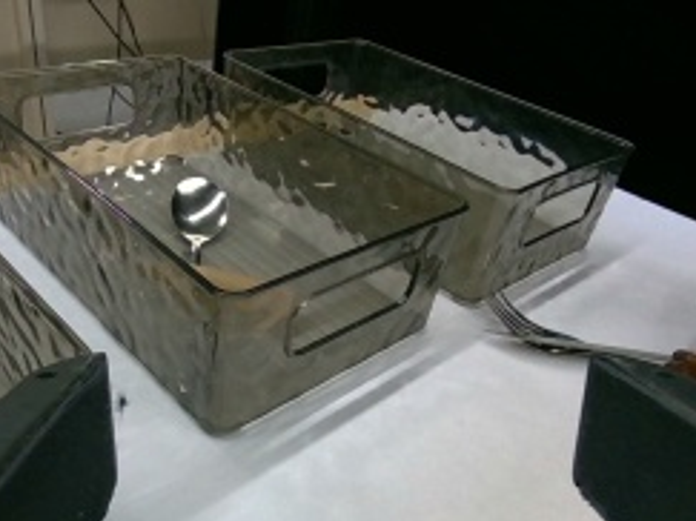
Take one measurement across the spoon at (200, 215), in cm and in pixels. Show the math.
True size ≈ 4.1 cm
Edge pixels: (200, 178), (200, 244)
Apparent size = 244 − 178 = 66 px
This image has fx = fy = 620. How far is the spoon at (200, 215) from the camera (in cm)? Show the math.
Distance from the camera = focal length × true size / apparent size = 620 × 4.1 / 66 = 38.5 cm
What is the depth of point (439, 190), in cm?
31.4
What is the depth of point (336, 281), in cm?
25.8
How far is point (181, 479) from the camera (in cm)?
25.0
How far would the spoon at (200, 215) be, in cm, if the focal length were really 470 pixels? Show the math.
Distance from the camera = focal length × true size / apparent size = 470 × 4.1 / 66 = 29.2 cm
